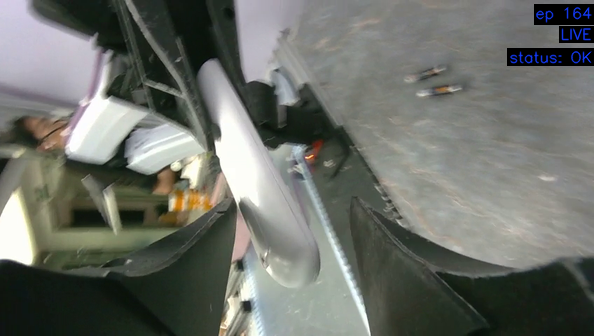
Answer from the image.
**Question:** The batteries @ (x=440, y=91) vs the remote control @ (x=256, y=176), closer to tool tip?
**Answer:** remote control

